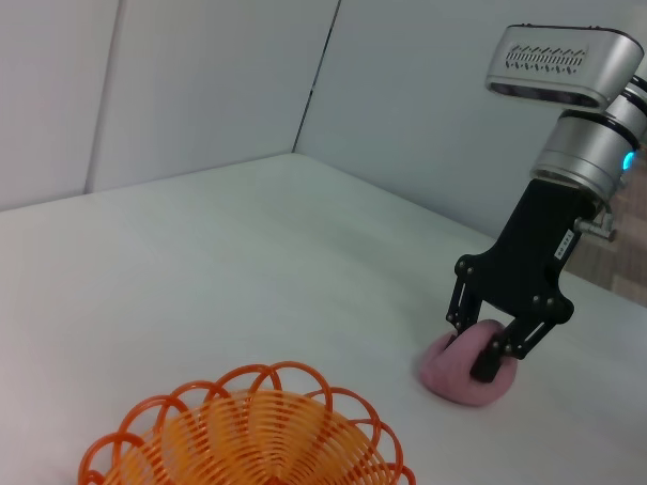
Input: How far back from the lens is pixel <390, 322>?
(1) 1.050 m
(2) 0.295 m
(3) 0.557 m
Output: (3)
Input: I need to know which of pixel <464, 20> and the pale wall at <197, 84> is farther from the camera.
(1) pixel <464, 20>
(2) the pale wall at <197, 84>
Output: (1)
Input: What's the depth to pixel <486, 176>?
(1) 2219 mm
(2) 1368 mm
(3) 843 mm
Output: (3)
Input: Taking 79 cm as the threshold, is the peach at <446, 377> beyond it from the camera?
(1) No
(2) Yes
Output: (1)
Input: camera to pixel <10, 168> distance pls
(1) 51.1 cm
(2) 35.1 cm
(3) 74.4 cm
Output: (1)
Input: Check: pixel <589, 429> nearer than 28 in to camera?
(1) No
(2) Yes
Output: (2)
